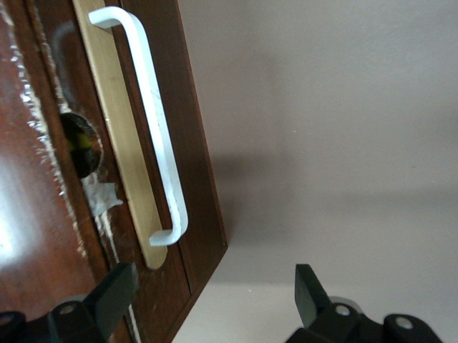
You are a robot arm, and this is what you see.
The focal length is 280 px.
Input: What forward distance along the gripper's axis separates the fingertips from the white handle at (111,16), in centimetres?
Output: I'd say 2.0 centimetres.
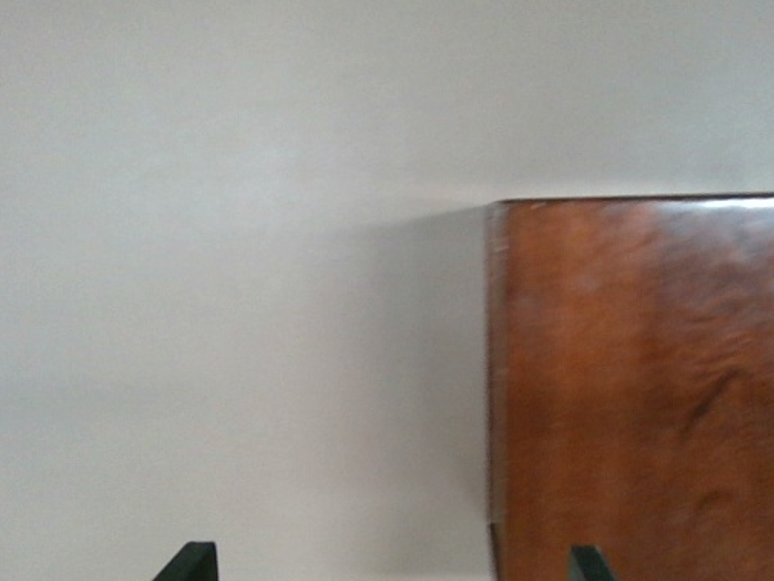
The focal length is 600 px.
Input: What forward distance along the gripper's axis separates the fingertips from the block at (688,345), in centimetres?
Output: I'd say 23.6 centimetres.
